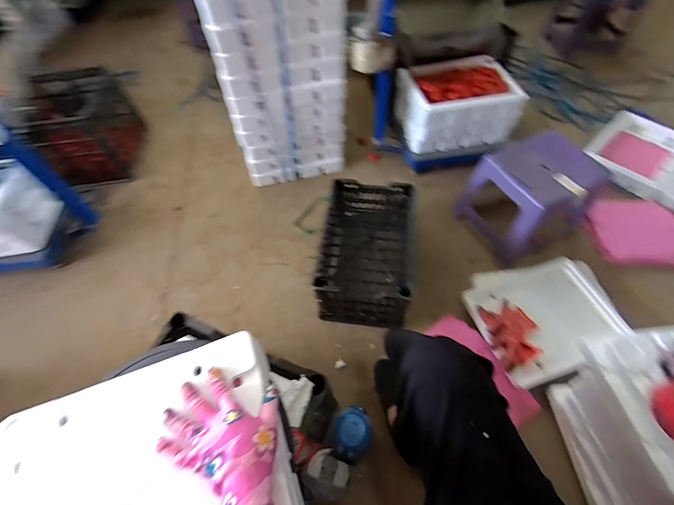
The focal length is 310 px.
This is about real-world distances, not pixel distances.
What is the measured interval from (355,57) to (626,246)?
1149 millimetres

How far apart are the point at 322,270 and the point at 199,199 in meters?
0.667

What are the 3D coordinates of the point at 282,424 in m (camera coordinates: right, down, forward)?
(-0.080, 0.256, 0.467)

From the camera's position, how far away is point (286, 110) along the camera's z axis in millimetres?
1013

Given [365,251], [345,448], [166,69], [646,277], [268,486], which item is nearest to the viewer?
[268,486]

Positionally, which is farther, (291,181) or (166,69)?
(166,69)

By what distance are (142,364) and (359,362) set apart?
1.671 feet

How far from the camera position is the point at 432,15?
4.503ft

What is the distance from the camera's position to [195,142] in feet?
4.841

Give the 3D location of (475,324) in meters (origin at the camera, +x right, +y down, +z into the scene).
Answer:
(0.384, 0.201, 0.873)

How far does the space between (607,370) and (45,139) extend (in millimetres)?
1788

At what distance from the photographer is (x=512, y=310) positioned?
34.03 inches

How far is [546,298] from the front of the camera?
881 mm

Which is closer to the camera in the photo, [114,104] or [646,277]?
[646,277]

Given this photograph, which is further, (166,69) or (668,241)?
(166,69)

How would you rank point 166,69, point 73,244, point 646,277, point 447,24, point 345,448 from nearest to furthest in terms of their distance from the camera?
1. point 345,448
2. point 646,277
3. point 73,244
4. point 447,24
5. point 166,69

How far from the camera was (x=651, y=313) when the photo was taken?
37.88 inches

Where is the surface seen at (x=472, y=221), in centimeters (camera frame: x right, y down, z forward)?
(45.7, -10.4, 106.1)

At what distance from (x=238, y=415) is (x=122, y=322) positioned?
0.786 m

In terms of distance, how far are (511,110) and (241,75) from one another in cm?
89.3

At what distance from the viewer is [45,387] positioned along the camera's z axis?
2.878 feet

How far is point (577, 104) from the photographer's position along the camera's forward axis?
143.4 cm

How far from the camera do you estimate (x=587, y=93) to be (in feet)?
4.930
